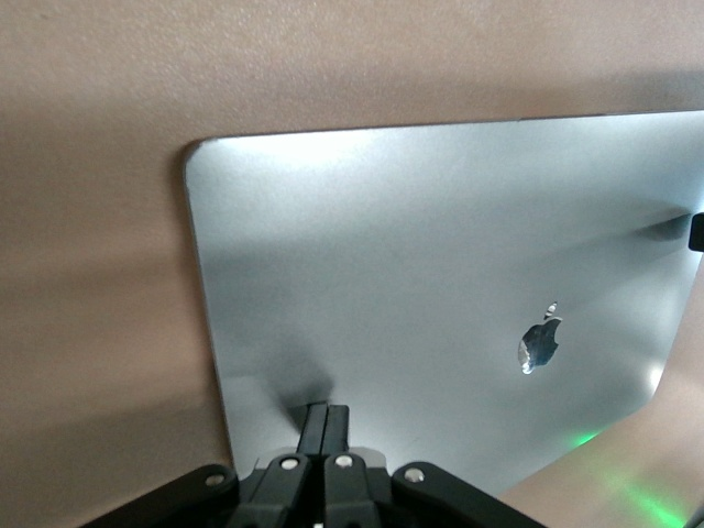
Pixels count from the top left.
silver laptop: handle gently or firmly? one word Gently
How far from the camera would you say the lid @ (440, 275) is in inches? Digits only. 6.8
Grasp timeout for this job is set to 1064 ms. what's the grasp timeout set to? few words 1064 ms
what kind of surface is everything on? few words Plain tan-brown surface
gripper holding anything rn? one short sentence No, nothing is visibly held in the gripper.
